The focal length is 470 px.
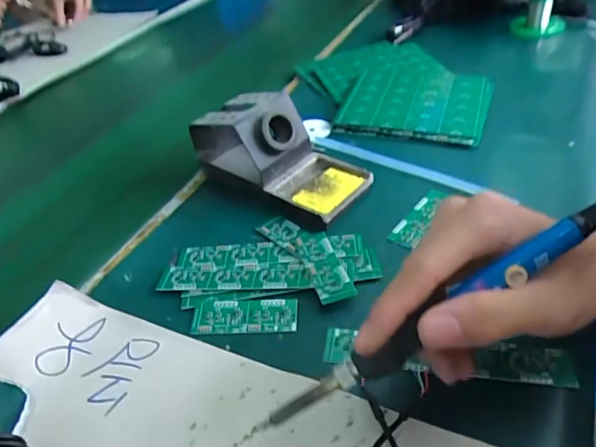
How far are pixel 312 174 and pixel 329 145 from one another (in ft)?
0.180

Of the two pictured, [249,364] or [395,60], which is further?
[395,60]

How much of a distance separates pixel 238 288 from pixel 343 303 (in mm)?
77

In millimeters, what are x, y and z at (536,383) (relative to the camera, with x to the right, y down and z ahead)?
(137, 92, 271)

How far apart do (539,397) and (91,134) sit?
103.6 centimetres

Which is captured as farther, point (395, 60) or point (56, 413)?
point (395, 60)

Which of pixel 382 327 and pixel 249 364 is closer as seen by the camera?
pixel 382 327

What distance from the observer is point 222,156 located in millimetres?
477

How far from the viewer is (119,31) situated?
0.952 m

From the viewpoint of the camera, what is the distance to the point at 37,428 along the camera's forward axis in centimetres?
27.9

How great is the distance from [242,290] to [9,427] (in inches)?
6.45

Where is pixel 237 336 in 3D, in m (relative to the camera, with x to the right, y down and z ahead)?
(-0.041, 0.076, 0.317)

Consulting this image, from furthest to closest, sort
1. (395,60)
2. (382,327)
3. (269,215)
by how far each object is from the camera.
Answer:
(395,60), (269,215), (382,327)

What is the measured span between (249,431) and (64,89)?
91.4 cm

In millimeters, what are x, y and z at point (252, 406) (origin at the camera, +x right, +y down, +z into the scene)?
(-27, 108, 278)

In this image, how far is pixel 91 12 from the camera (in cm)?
93.9

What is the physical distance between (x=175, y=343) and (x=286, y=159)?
187 millimetres

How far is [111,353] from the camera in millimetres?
316

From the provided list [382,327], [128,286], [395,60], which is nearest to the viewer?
[382,327]

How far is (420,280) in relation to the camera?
0.694ft

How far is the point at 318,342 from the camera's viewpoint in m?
0.308

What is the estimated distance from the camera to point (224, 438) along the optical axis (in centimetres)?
26.6

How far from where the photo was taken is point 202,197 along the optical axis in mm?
448
